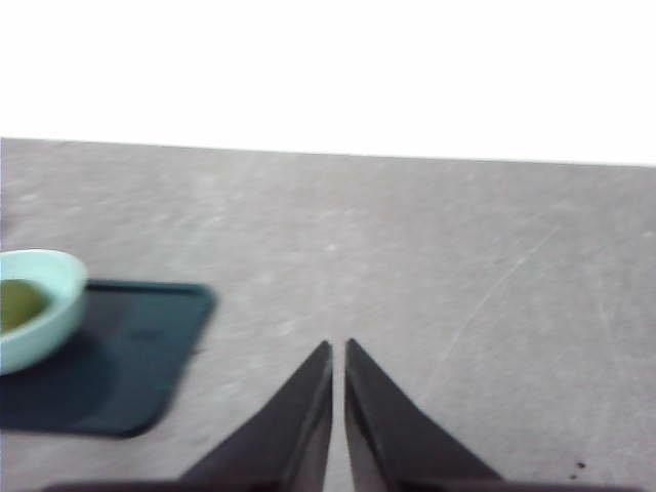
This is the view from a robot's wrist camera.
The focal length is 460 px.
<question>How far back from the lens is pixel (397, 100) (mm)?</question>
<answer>around 724 mm</answer>
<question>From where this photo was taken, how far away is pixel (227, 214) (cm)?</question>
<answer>around 59.4 cm</answer>
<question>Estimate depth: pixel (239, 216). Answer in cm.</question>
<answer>around 59.2 cm</answer>
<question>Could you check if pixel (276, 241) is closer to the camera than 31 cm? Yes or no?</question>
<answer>no</answer>
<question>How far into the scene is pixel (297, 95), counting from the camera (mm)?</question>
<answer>around 732 mm</answer>
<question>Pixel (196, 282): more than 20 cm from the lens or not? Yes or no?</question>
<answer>yes</answer>
